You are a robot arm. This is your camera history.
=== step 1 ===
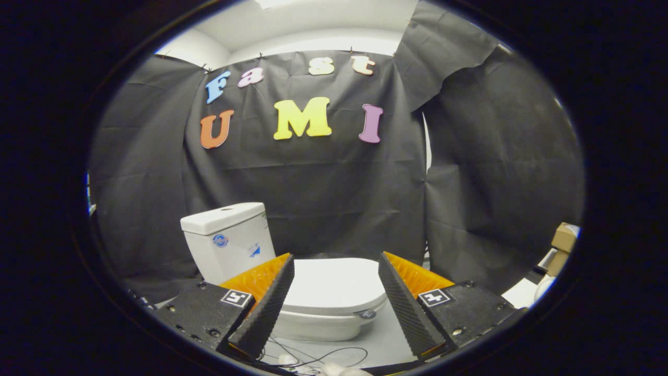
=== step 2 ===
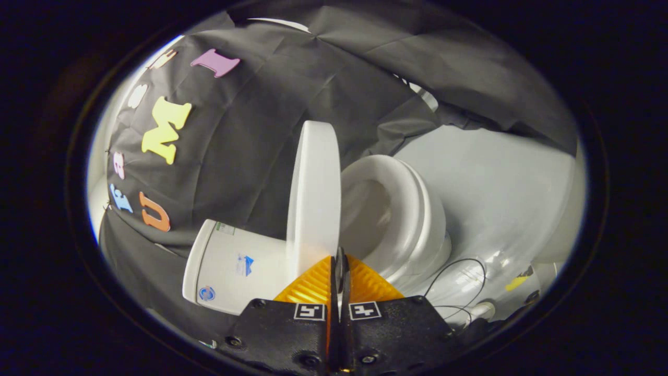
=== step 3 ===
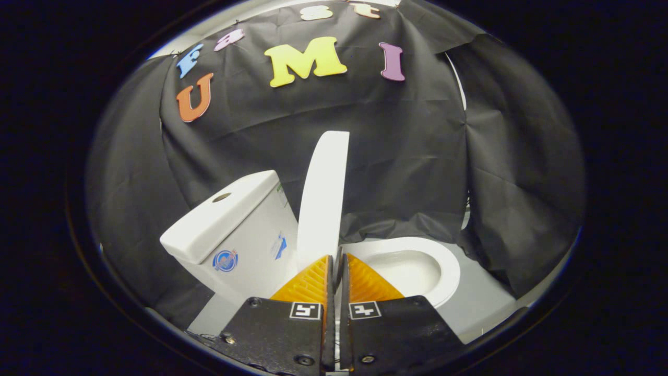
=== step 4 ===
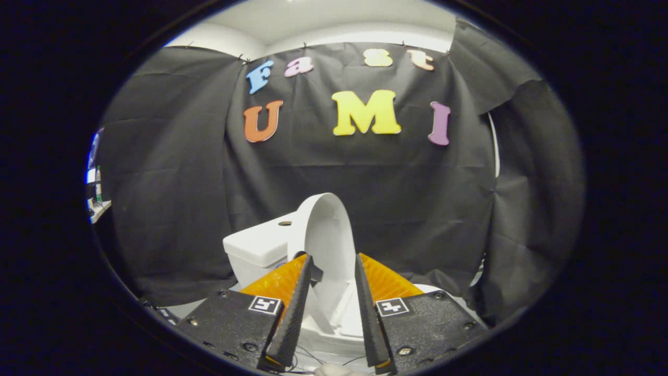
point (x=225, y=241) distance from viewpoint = 0.272m
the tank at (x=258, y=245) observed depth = 0.267m
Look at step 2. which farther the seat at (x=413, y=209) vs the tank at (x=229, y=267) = the tank
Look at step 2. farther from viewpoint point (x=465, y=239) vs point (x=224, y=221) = point (x=224, y=221)
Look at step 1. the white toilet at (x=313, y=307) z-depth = 0.363m
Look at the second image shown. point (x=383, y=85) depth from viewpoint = 0.731m
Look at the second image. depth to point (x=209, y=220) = 0.443m
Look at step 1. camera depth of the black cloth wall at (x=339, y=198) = 1.144m
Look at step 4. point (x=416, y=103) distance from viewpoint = 0.809m
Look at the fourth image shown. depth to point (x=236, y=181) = 1.085m
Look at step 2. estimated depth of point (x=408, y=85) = 0.740m
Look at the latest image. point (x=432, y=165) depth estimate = 0.883m
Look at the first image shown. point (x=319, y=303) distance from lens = 0.376m
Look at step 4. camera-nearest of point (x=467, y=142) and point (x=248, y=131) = point (x=467, y=142)
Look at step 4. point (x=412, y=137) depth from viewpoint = 0.866m
